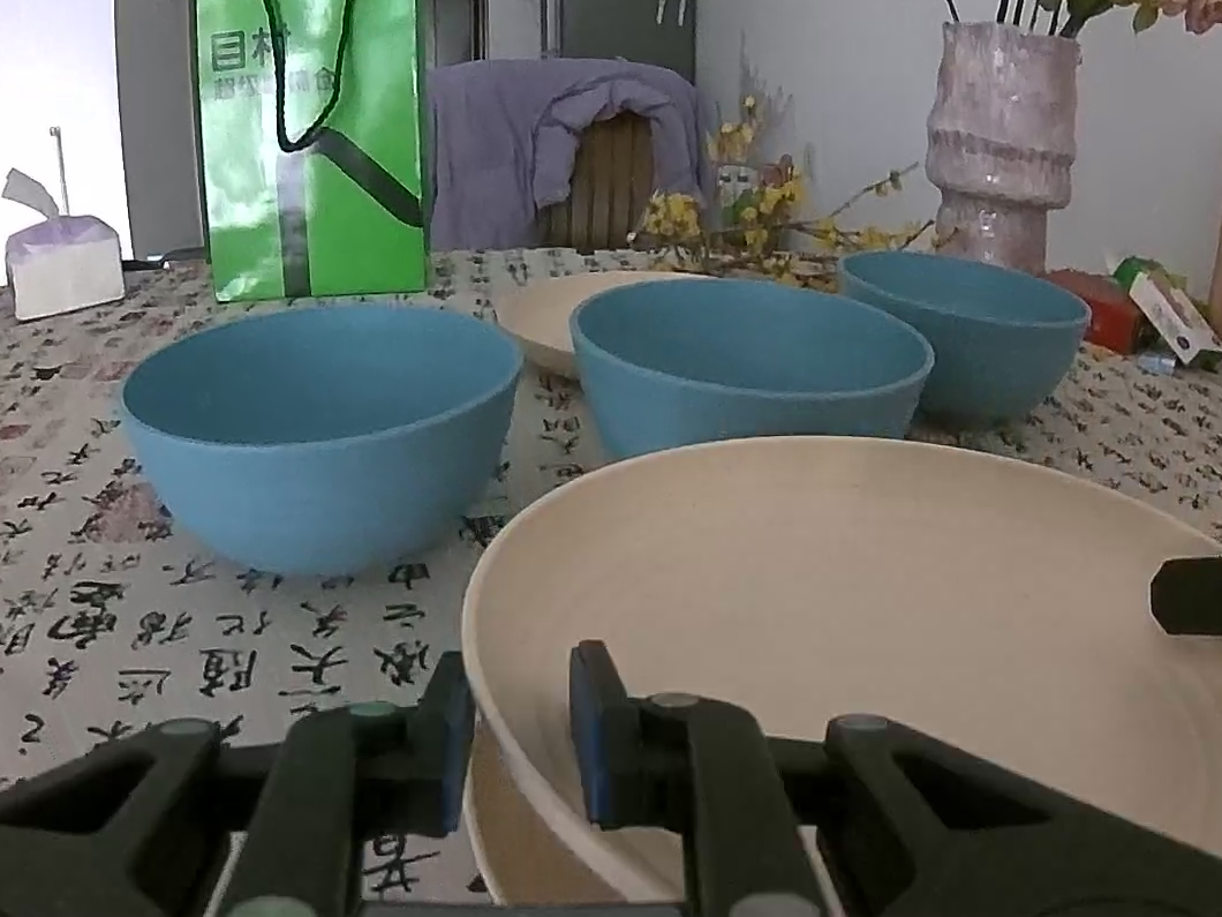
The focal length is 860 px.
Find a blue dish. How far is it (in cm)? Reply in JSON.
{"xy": [262, 413], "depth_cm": 37.5}
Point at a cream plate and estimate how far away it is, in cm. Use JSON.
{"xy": [807, 580], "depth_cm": 23.2}
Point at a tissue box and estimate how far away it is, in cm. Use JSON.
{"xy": [63, 262], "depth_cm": 66.4}
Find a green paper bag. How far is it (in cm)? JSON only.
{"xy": [319, 168], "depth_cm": 65.0}
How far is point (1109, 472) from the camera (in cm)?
39.5
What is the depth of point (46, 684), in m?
0.26
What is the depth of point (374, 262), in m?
0.68
